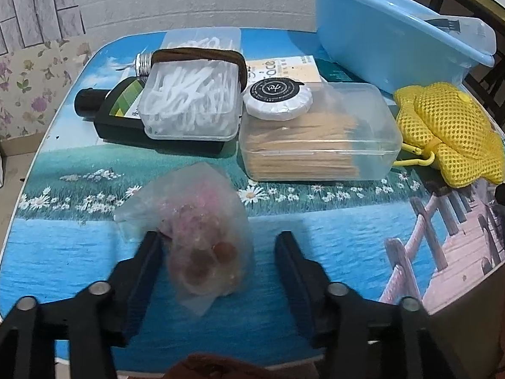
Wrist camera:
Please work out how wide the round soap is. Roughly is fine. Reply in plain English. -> The round soap is roughly 4 cm across.
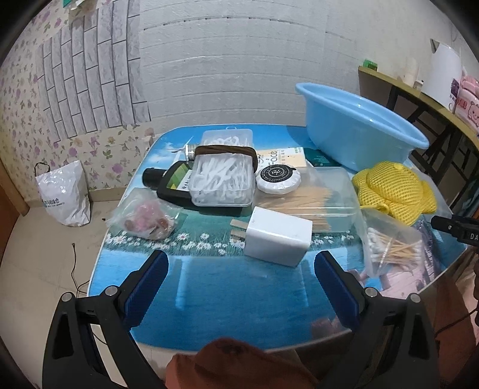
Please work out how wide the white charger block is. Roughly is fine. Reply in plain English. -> The white charger block is roughly 4 cm across.
